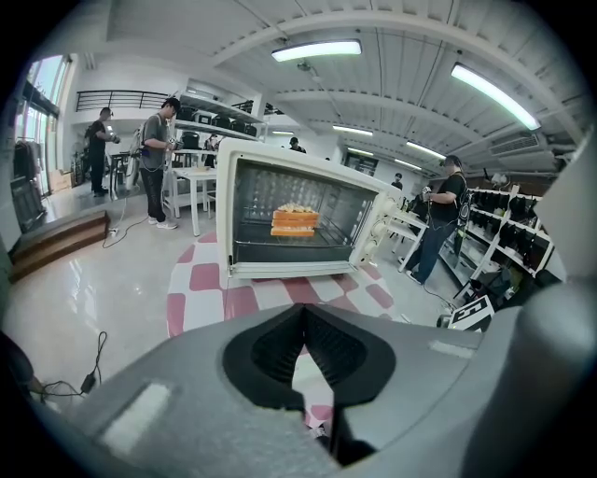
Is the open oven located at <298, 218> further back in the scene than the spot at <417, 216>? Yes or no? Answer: no
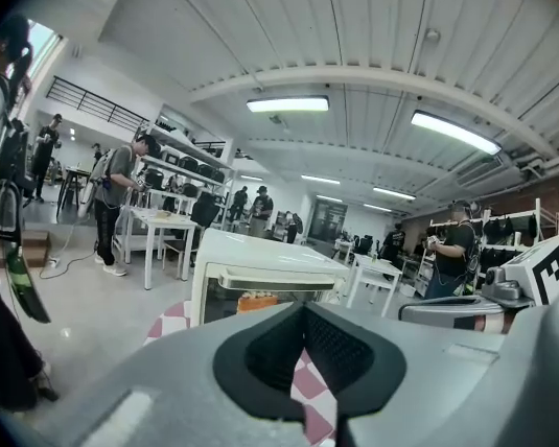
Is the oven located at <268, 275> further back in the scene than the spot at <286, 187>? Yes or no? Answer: no
